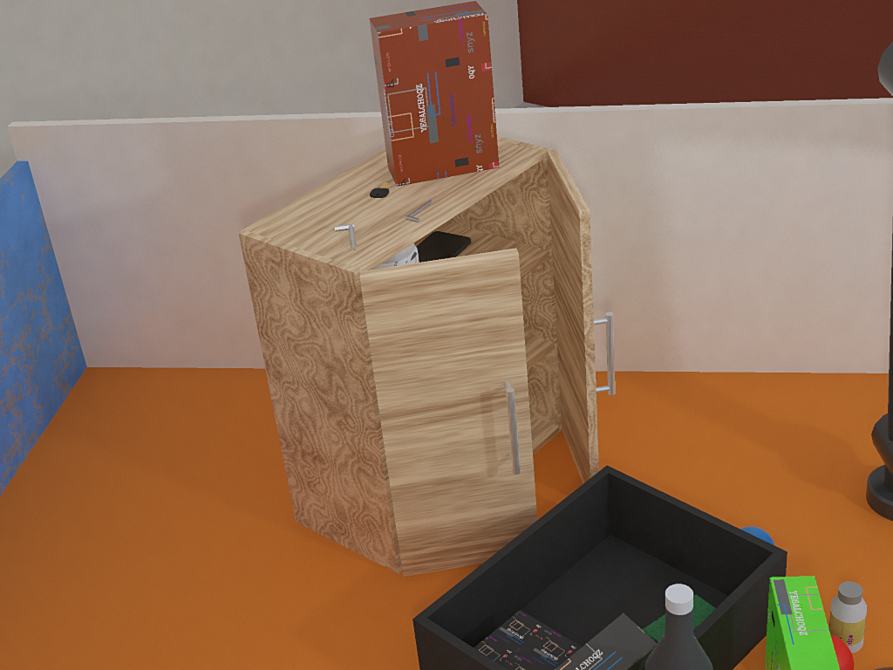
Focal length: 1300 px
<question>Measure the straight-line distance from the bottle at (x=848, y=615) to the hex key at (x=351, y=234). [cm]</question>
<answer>81 centimetres</answer>
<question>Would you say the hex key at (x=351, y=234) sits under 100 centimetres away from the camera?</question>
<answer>no</answer>
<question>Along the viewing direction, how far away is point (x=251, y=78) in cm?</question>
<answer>415 centimetres</answer>
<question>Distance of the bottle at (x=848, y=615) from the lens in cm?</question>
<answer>168 centimetres</answer>
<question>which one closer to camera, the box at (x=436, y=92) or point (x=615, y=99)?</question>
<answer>the box at (x=436, y=92)</answer>
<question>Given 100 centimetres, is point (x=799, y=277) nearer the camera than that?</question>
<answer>no</answer>
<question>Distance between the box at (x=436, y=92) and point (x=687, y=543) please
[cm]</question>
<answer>72 centimetres</answer>
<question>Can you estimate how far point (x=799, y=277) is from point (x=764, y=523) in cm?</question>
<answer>45 centimetres</answer>
